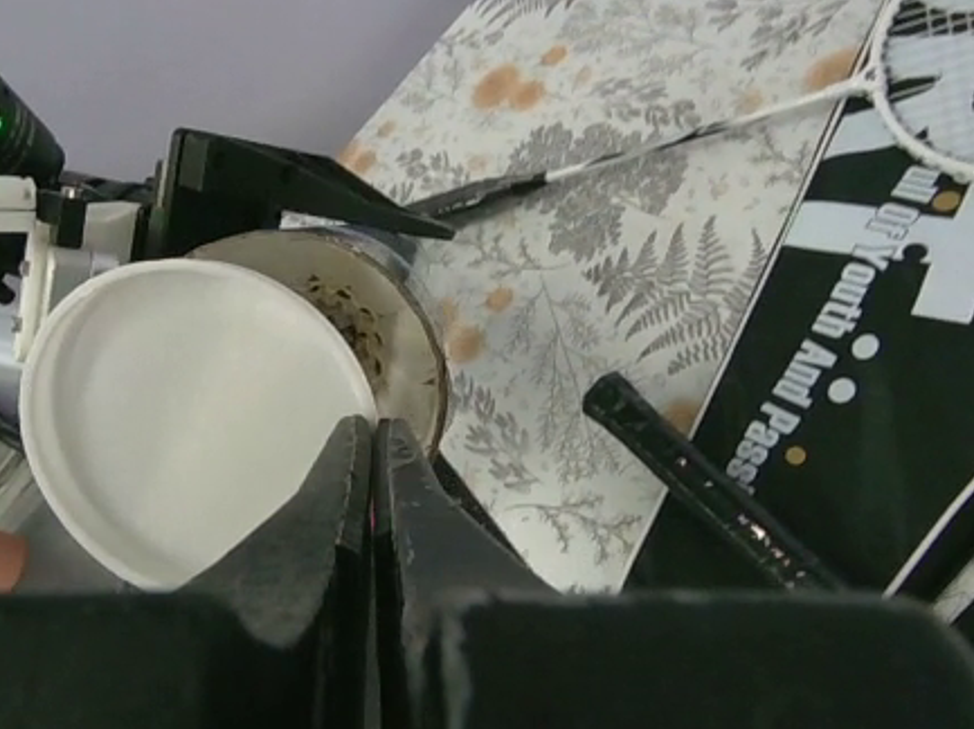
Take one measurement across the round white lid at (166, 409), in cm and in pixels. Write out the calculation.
Actual size ~ 5.8 cm
Endpoints: (52, 507), (298, 296)
Size in the image = sqrt((298 - 52)**2 + (507 - 296)**2) = 324 px
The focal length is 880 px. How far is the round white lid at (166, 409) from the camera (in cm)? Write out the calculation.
Depth = focal length * actual size / size in the image = 880 * 5.8 / 324 = 15.8 cm
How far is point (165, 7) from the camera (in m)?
0.754
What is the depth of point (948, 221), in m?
0.425
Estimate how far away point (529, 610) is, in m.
0.033
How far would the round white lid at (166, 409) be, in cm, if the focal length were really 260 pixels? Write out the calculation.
Depth = focal length * actual size / size in the image = 260 * 5.8 / 324 = 4.7 cm
